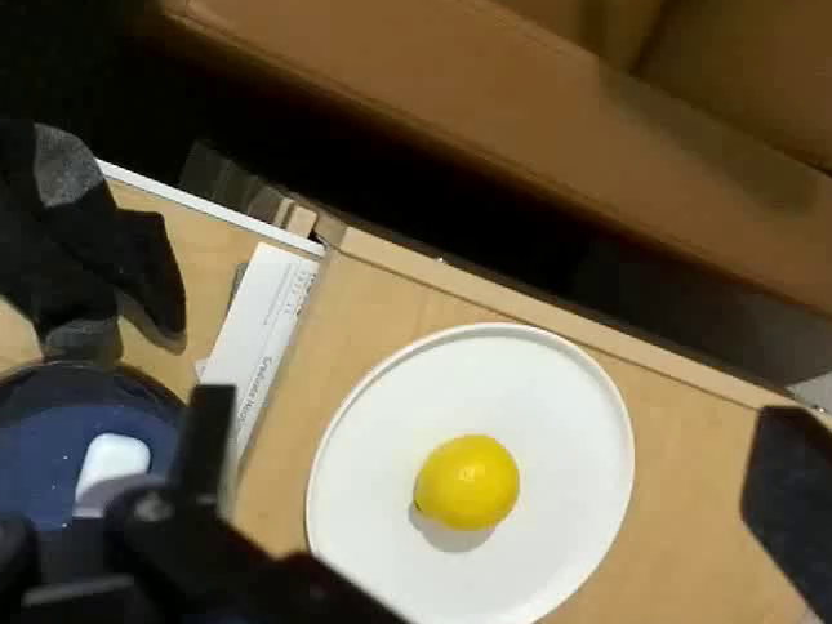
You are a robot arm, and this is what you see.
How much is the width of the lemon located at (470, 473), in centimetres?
Close to 7.3 cm.
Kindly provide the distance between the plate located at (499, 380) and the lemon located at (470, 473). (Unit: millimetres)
approx 83 mm
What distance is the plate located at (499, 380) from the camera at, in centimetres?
About 70.9 cm from the camera.
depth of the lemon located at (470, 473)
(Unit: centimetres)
Looks like 66.2 cm.
